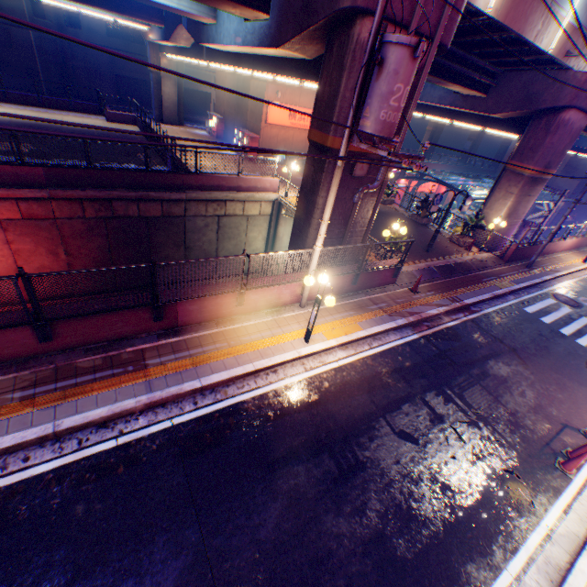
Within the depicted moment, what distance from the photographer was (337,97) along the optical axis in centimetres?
848

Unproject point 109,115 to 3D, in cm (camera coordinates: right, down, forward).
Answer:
(-1704, -1653, 2720)

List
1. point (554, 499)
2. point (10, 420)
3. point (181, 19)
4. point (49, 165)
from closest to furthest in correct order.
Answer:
1. point (10, 420)
2. point (554, 499)
3. point (49, 165)
4. point (181, 19)

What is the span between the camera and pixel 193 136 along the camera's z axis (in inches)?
1189

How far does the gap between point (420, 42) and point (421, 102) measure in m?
18.3

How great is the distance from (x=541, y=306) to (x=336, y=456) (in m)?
14.1

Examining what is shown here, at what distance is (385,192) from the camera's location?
2203 cm

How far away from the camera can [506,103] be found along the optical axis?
52.9 ft

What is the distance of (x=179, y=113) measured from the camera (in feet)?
107

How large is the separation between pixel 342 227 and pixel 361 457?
789 centimetres

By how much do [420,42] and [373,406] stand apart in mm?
7853

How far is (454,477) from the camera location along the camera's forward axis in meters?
6.51

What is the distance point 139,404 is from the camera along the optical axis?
6.26 m

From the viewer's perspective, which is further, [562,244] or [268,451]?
[562,244]

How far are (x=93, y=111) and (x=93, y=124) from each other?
502 cm

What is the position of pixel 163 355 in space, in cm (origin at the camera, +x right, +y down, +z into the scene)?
(-327, 156, 741)

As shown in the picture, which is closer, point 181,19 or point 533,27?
point 533,27

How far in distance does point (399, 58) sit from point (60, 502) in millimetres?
9775

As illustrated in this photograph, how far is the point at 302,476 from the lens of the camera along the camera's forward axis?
5910 mm

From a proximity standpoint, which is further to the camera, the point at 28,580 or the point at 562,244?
the point at 562,244

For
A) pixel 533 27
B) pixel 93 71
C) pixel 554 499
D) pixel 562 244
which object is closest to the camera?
pixel 554 499

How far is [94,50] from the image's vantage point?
34.1 m

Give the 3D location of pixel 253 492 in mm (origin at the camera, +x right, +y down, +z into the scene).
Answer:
(-750, 3734, 5520)
